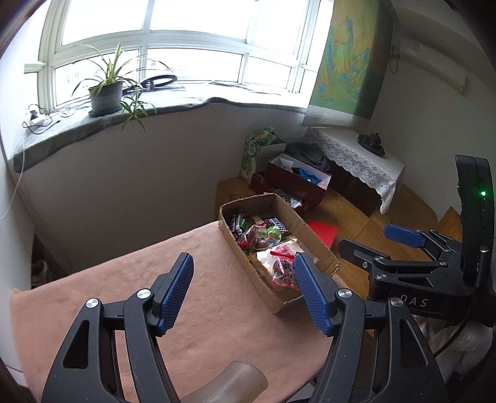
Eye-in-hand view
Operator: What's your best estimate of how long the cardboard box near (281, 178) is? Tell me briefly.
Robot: It's 300 mm long.
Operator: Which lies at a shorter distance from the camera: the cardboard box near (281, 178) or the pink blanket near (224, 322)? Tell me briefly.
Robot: The nearer one is the pink blanket.
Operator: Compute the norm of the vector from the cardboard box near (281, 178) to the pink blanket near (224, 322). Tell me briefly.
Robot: I get 721 mm.
